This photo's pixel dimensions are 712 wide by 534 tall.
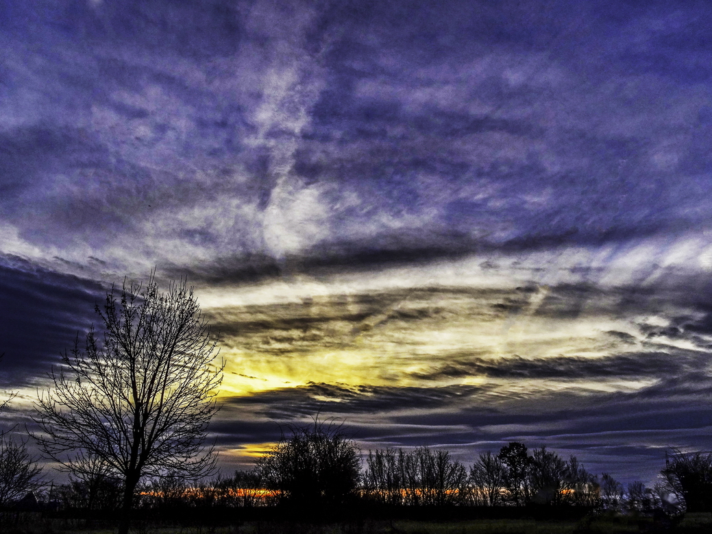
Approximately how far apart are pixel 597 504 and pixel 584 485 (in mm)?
11059

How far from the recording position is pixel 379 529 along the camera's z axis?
1070 inches

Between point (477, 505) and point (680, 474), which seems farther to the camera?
point (477, 505)

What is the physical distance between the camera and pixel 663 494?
920 inches

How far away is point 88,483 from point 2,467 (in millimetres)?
9736

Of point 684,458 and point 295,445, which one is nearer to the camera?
point 295,445

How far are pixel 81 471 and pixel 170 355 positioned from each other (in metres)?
4.62

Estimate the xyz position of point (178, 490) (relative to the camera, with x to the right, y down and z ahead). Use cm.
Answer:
(-1006, 1268, 2690)

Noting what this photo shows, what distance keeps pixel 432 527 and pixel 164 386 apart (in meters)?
22.3

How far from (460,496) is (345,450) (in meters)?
44.1

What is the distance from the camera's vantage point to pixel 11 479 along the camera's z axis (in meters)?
23.0

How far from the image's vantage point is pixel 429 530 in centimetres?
2677

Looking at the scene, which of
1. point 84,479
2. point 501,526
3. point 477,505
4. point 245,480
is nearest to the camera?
point 84,479

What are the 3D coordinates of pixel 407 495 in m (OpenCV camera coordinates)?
(7.10, 31.98, 66.77)

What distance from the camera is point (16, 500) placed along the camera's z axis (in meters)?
24.3

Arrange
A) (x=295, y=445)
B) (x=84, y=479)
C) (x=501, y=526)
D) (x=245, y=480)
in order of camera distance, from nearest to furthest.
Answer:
1. (x=84, y=479)
2. (x=501, y=526)
3. (x=295, y=445)
4. (x=245, y=480)

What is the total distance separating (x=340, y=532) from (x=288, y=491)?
957cm

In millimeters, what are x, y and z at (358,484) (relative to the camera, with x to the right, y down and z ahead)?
(136, 18209, 39853)

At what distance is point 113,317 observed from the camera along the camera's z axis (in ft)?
55.7

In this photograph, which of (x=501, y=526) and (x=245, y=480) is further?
(x=245, y=480)

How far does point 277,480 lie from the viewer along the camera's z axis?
35.8m

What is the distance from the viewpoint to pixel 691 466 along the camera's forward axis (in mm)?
56363

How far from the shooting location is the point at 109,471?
1588 cm
